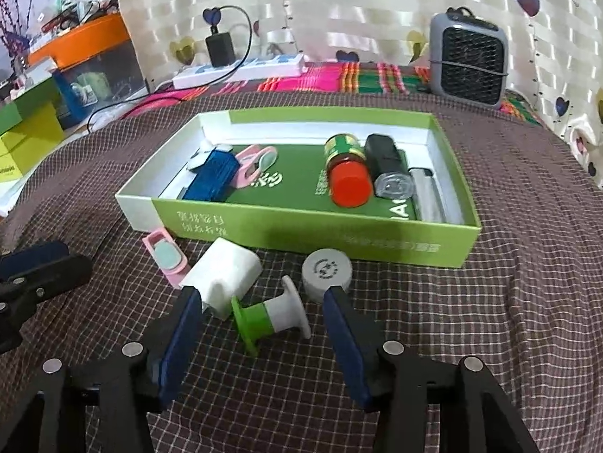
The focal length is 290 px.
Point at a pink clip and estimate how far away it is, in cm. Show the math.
Pixel: (165, 255)
Edge pixels: (157, 265), (180, 248)
Apparent size = sqrt((180 - 157)^2 + (265 - 248)^2) = 29 px
Real size: about 1.8 cm
Distance from the camera = focal length * real size / apparent size = 290 * 1.8 / 29 = 18.0 cm
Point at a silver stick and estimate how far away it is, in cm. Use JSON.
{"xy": [428, 195], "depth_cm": 18.1}
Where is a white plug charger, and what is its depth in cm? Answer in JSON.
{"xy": [222, 276], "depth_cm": 15.3}
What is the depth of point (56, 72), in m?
0.45
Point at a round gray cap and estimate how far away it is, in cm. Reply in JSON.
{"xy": [327, 274], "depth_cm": 14.3}
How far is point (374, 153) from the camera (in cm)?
20.5
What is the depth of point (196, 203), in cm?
16.9
